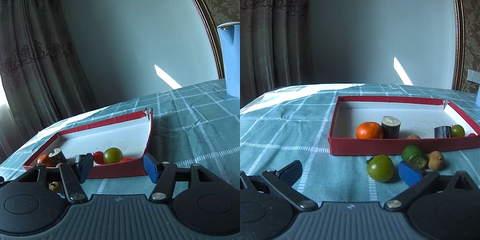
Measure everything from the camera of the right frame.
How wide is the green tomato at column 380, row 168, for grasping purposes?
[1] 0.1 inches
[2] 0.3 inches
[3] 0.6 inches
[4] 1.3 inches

[4]

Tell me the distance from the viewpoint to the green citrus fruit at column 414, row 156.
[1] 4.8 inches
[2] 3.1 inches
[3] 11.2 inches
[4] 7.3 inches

[4]

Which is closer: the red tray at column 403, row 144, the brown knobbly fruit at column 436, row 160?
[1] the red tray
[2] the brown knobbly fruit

[2]

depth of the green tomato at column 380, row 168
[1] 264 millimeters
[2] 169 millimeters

[2]

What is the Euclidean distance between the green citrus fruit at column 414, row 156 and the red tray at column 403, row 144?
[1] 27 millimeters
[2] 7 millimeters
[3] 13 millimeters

[1]

